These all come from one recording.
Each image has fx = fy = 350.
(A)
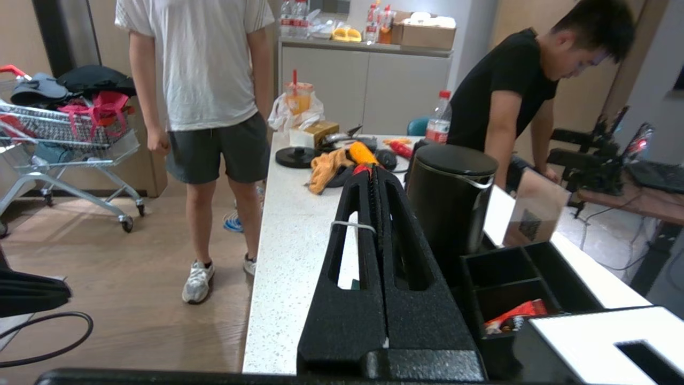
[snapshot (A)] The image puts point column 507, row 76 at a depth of 45.4 in.
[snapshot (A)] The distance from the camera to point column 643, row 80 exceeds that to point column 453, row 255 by 76.0 in.
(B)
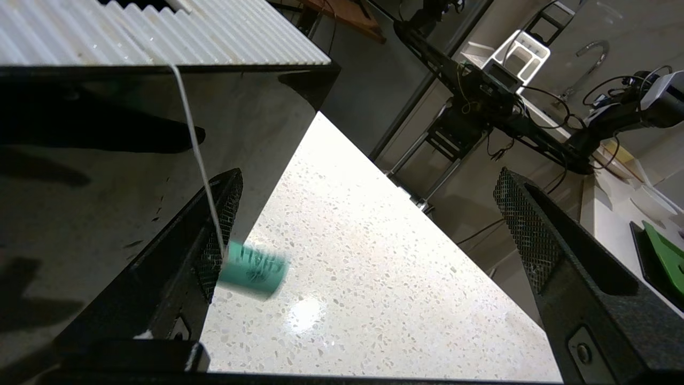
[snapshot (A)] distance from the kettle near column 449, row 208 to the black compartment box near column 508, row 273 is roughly 4.8 in
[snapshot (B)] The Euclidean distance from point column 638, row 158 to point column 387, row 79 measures 42.1 in.
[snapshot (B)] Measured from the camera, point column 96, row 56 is 3.0 in away.
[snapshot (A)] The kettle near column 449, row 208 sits 18.4 in from the camera.
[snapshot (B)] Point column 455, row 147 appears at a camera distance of 44.0 in.
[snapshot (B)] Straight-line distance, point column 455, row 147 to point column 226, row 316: 40.8 in.
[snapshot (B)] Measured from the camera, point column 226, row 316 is 7.9 in away.
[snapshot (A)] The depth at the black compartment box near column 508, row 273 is 18.5 in.
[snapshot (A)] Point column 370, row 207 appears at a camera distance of 4.2 in.
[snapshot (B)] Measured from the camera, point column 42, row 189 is 3.2 in away.
